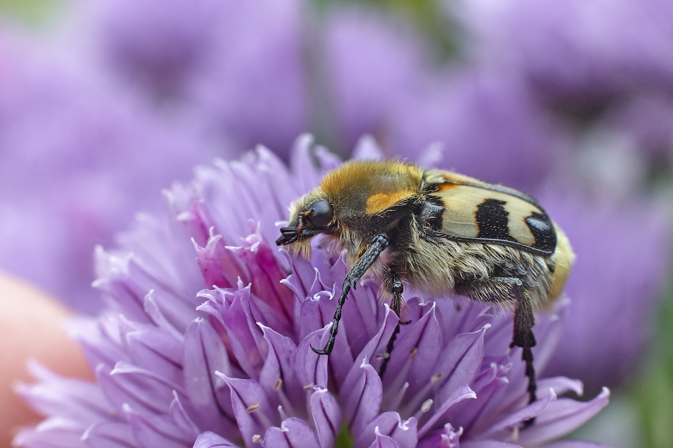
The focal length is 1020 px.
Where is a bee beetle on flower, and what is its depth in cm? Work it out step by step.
Position in the image: (435, 240)
Opposite edges: (296, 202), (566, 276)
Span in pixels = √((566 - 296)² + (276 - 202)²) = 280 px
True span ≈ 1.2 cm
Depth = focal length · true span / span in pixels = 1020 · 1.2 / 280 = 4.4 cm
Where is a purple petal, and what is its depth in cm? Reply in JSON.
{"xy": [206, 377], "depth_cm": 4.2}
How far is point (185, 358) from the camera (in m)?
0.042
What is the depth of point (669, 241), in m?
0.061
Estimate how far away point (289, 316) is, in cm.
4.3
